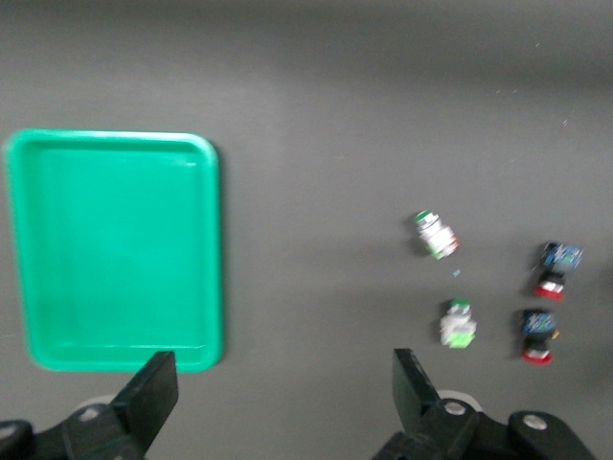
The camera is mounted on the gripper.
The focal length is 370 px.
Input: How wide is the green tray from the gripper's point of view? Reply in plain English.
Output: Something like 270 millimeters.
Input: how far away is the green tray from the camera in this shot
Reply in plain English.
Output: About 513 millimeters.
